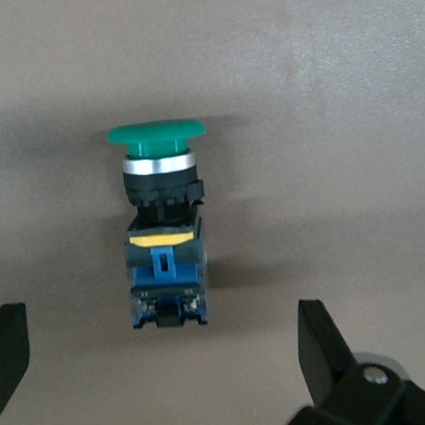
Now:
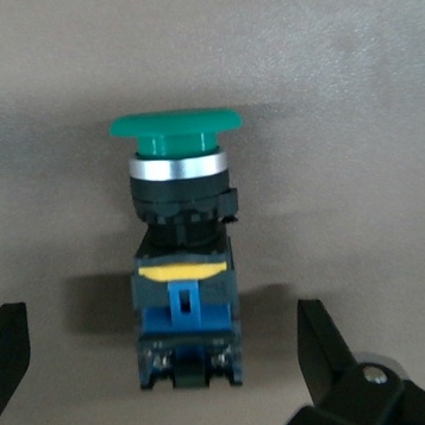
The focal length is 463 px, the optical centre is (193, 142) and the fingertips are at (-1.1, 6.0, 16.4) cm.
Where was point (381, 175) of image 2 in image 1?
[319, 168]
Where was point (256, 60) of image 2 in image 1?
[219, 81]
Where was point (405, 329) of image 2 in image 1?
[340, 287]
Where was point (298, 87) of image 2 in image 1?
[252, 102]
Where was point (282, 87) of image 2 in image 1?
[240, 102]
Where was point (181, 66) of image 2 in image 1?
[162, 87]
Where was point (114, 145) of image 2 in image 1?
[112, 148]
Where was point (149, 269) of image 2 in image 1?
[137, 238]
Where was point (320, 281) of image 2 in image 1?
[274, 252]
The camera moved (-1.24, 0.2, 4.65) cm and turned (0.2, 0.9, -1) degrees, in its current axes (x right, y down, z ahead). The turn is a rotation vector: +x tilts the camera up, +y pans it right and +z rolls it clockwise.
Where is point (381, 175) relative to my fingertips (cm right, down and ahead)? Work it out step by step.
In image 1: (319, 168)
Lens distortion: small
Corrected for the turn = (319, 168) rotated by (-0.2, -0.9, 1) degrees = (311, 172)
Disparity in x = 311 - 381 = -70 px
Pixels from centre = 311 - 193 = 118 px
Depth = (focal length × move right - pixels from centre × move ahead) / disparity = (463 × (-1.24) - 118 × 4.65) / (-70) = (-574.12 - 548.7) / (-70) = -1122.82 / (-70) = 16.0 cm
Right of the camera = (x - centre x) × depth / focal length = (381 - 193) × 16.0 / 463 = 6.5 cm
Down from the camera = (y - centre y) × depth / focal length = (175 - 142) × 16.0 / 463 = 1.1 cm
Offset = (right, down, depth) - fingertips = (6.5, 1.1, 16.0) - (-1.1, 6.0, 16.4) = (7.6, -4.9, -0.4) cm
If I closed now, would that point be between the fingertips? no
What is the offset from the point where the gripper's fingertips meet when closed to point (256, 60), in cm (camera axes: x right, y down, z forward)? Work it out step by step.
In image 1: (219, 81)
Lens distortion: small
Corrected for the turn = (219, 81) rotated by (-0.2, -0.9, 1) degrees = (213, 83)
Disparity in x = 213 - 256 = -43 px
Pixels from centre = 213 - 193 = 20 px
Depth = (focal length × move right - pixels from centre × move ahead) / disparity = (463 × (-1.24) - 20 × 4.65) / (-43) = (-574.12 - 93) / (-43) = -667.12 / (-43) = 15.5 cm
Right of the camera = (x - centre x) × depth / focal length = (256 - 193) × 15.5 / 463 = 2.1 cm
Down from the camera = (y - centre y) × depth / focal length = (60 - 142) × 15.5 / 463 = -2.7 cm
Offset = (right, down, depth) - fingertips = (2.1, -2.7, 15.5) - (-1.1, 6.0, 16.4) = (3.2, -8.7, -0.9) cm
If I closed now, would that point be between the fingertips? no
